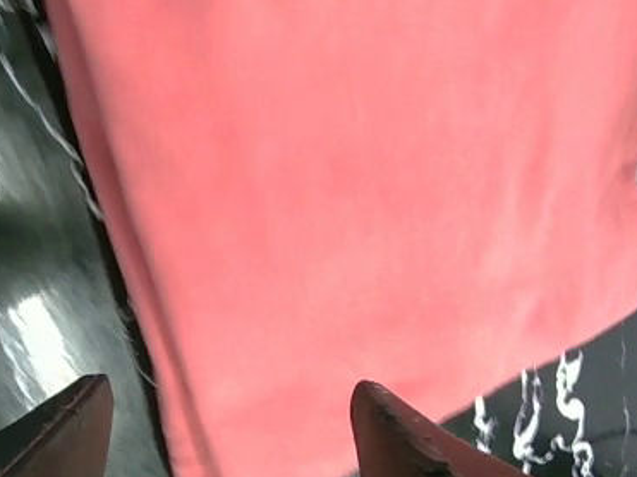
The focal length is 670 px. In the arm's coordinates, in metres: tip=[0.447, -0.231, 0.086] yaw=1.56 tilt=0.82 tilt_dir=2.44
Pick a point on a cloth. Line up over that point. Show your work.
Cloth: pixel (361, 110)
Going straight down, the gripper lands at: (104, 317)
Error right in the picture ≈ 0.069 m
Error up in the picture ≈ 0.063 m
Picture right, in the arm's axes = (cos(yaw), sin(yaw)) = (cos(1.56), sin(1.56)) = (0.011, 1.000)
Picture up, in the arm's axes = (-sin(yaw), cos(yaw)) = (-1.000, 0.011)
Move = error right × picture right + error up × picture up = 0.069 × (0.011, 1.000) + 0.063 × (-1.000, 0.011) = (-0.062, 0.070) m
Target = tip + move = (0.447, -0.231) + (-0.062, 0.070) = (0.385, -0.161) m
Distance to move = √((-0.062)² + 0.070²) = 0.094 m
Lined up already (within 0.02 m)? 0.094 ≥ 0.02, so no
